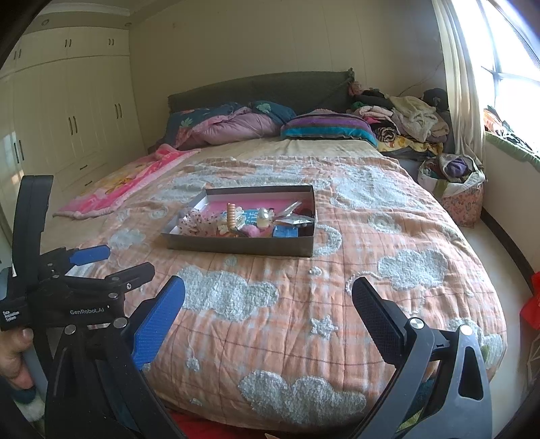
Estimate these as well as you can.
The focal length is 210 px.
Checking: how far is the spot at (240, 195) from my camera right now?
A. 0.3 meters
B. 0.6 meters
B.
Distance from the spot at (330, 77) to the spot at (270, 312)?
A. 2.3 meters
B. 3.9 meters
A.
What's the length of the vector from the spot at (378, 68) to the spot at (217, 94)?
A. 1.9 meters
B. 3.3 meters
A.
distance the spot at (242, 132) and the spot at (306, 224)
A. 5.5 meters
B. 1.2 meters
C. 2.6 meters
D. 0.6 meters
B.
